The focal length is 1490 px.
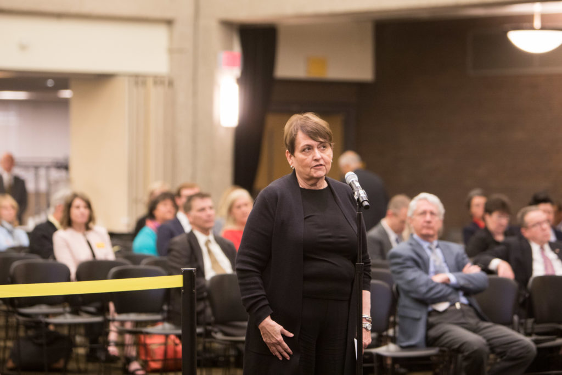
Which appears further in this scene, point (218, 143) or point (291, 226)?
point (218, 143)

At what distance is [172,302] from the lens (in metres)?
11.3

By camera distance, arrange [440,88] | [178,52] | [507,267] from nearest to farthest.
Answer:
[507,267] < [178,52] < [440,88]

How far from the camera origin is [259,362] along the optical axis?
20.0 ft

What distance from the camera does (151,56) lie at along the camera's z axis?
20406 mm

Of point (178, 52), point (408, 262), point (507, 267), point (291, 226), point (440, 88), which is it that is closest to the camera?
point (291, 226)

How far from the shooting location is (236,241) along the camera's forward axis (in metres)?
12.6

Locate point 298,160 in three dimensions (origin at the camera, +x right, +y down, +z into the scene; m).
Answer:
(0.07, -0.11, 6.13)

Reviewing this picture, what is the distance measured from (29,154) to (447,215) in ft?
40.9

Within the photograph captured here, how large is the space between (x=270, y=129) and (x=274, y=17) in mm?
5442

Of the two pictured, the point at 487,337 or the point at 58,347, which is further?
the point at 58,347

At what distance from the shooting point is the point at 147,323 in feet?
45.6

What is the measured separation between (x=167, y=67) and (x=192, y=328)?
13752 mm

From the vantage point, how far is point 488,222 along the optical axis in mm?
12992

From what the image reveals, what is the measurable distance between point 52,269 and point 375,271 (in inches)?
97.9

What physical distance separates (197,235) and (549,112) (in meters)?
13.0

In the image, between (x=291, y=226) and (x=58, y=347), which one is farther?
(x=58, y=347)

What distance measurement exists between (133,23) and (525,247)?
976cm

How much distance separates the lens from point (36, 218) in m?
28.6

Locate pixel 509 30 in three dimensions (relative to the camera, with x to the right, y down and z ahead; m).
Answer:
(2.68, -1.84, 17.39)

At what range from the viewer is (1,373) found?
1145 cm

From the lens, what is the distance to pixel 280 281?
6004mm

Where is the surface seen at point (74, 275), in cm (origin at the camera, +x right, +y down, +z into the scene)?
(-170, 73, 1227)
